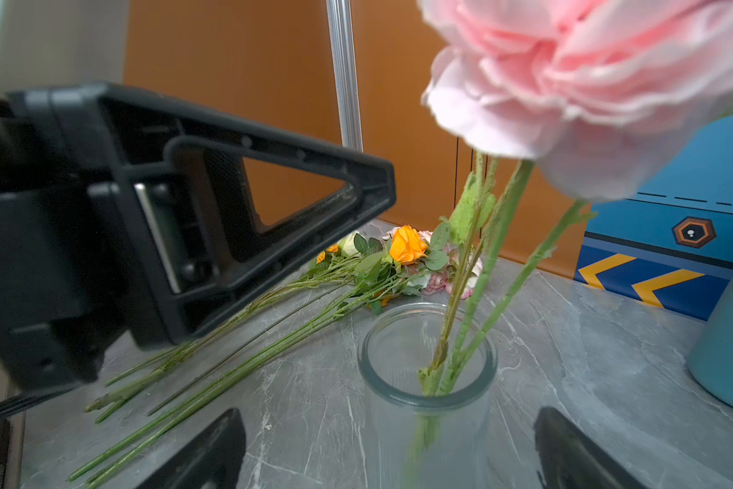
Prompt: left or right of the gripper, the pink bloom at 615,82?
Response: Right

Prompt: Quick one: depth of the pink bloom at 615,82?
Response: ~52 mm

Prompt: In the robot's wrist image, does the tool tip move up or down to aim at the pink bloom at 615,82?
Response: Up

